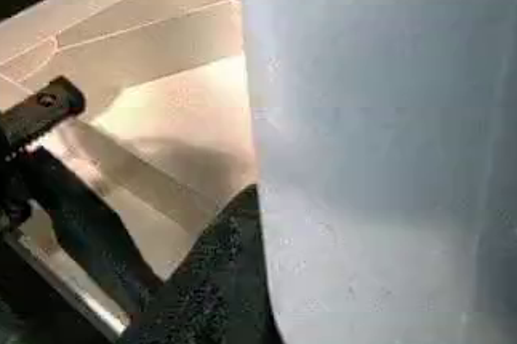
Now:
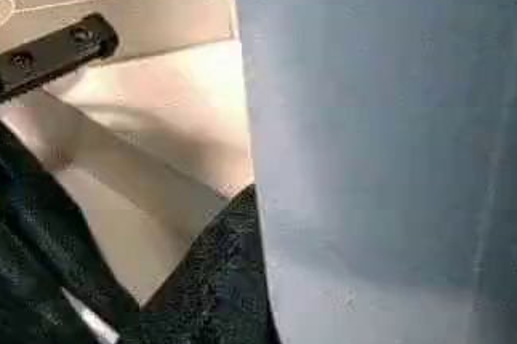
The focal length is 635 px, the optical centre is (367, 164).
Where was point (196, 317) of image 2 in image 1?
on the gripper
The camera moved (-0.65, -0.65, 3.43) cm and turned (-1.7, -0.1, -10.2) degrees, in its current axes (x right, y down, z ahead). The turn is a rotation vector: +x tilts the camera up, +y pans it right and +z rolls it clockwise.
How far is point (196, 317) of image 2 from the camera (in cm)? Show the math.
In image 1: it moves with the camera, so can't triangulate
Estimated depth ≈ 6.6 cm
